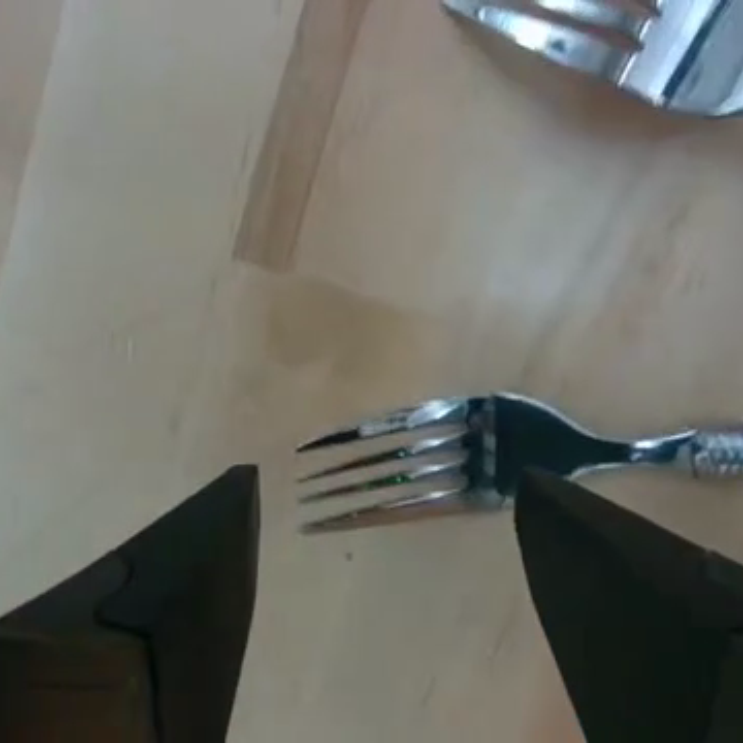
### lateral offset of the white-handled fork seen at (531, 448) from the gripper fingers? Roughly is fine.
right: 3 cm

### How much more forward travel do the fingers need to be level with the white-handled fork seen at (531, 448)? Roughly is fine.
2 cm

